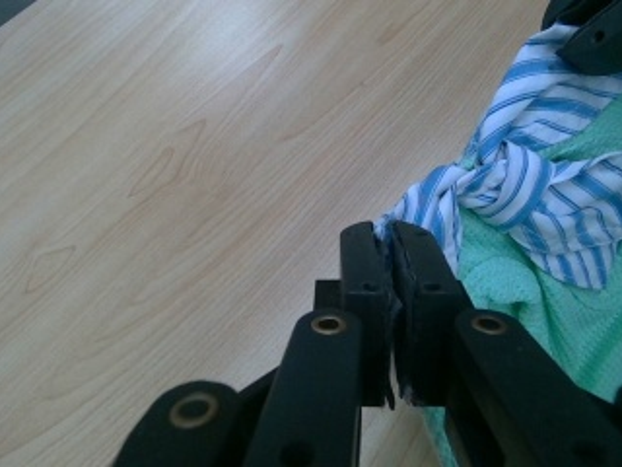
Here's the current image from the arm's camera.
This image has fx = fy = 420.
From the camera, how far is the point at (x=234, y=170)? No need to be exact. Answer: 0.23 metres.
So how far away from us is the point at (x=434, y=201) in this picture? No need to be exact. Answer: 0.10 metres.
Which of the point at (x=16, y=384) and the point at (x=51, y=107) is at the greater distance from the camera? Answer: The point at (x=51, y=107).
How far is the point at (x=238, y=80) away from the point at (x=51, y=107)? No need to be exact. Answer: 0.12 metres.
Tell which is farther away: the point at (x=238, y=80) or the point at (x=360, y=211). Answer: The point at (x=238, y=80).
